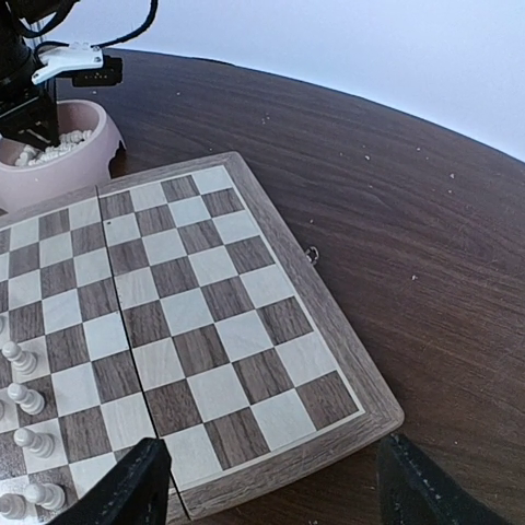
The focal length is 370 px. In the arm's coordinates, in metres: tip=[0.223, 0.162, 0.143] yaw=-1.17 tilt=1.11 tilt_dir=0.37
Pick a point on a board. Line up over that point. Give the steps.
Board: at (185, 316)
Spot straight below the gripper: (260, 489)
Error right in the image ≈ -0.051 m
Error up in the image ≈ 0.110 m
Image right, in the arm's axes = (cos(yaw), sin(yaw)) = (cos(-1.17), sin(-1.17)) = (0.390, -0.921)
Image up, in the arm's axes = (-sin(yaw), cos(yaw)) = (0.921, 0.390)
Move = error right × image right + error up × image up = -0.051 × (0.390, -0.921) + 0.110 × (0.921, 0.390) = (0.081, 0.090) m
New position = tip + move = (0.223, 0.162) + (0.081, 0.090) = (0.304, 0.252) m
Distance to move = √(0.081² + 0.090²) = 0.121 m
Already lined up (within 0.02 m)? 0.121 ≥ 0.02, so no
